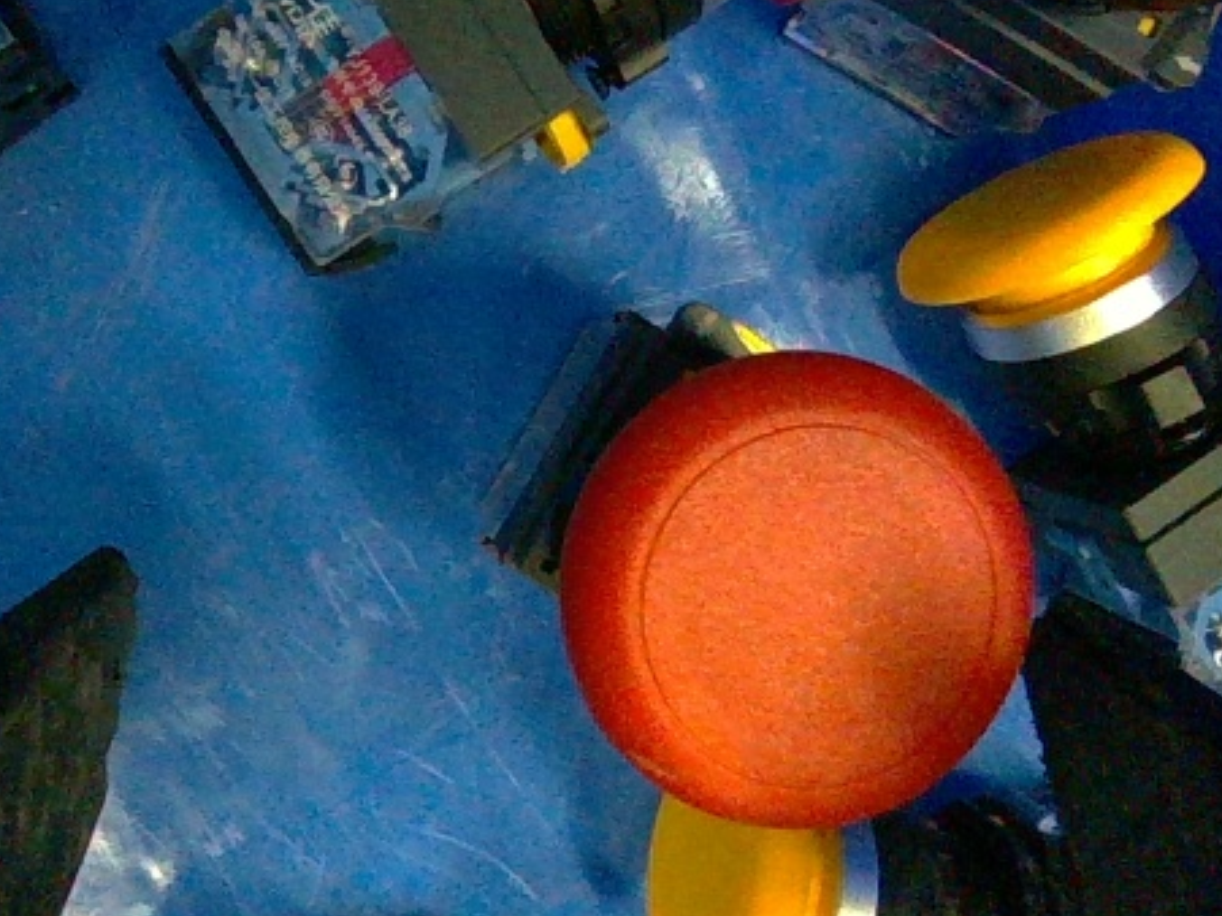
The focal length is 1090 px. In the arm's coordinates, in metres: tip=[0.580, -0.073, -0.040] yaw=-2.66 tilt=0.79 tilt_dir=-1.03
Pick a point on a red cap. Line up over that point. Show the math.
Red cap: at (795, 589)
Where the gripper would land: (571, 595)
Error right in the image ≈ 0.015 m
Error up in the image ≈ -0.001 m
Image right, in the arm's axes = (cos(yaw), sin(yaw)) = (cos(-2.66), sin(-2.66)) = (-0.886, -0.463)
Image up, in the arm's axes = (-sin(yaw), cos(yaw)) = (0.463, -0.886)
Move = error right × image right + error up × image up = 0.015 × (-0.886, -0.463) + (-0.001) × (0.463, -0.886) = (-0.014, -0.006) m
New position = tip + move = (0.580, -0.073) + (-0.014, -0.006) = (0.566, -0.079) m
Distance to move = √((-0.014)² + (-0.006)²) = 0.015 m
Lined up before moving (within 0.02 m)? 0.015 < 0.02, so yes
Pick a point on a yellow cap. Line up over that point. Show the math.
Yellow cap: at (741, 895)
Where the gripper would land: (571, 595)
Error right in the image ≈ 0.022 m
Error up in the image ≈ -0.034 m
Image right, in the arm's axes = (cos(yaw), sin(yaw)) = (cos(-2.66), sin(-2.66)) = (-0.886, -0.463)
Image up, in the arm's axes = (-sin(yaw), cos(yaw)) = (0.463, -0.886)
Move = error right × image right + error up × image up = 0.022 × (-0.886, -0.463) + (-0.034) × (0.463, -0.886) = (-0.035, 0.020) m
New position = tip + move = (0.580, -0.073) + (-0.035, 0.020) = (0.545, -0.053) m
Distance to move = √((-0.035)² + 0.020²) = 0.040 m
Lined up before moving (within 0.02 m)? 0.040 ≥ 0.02, so no
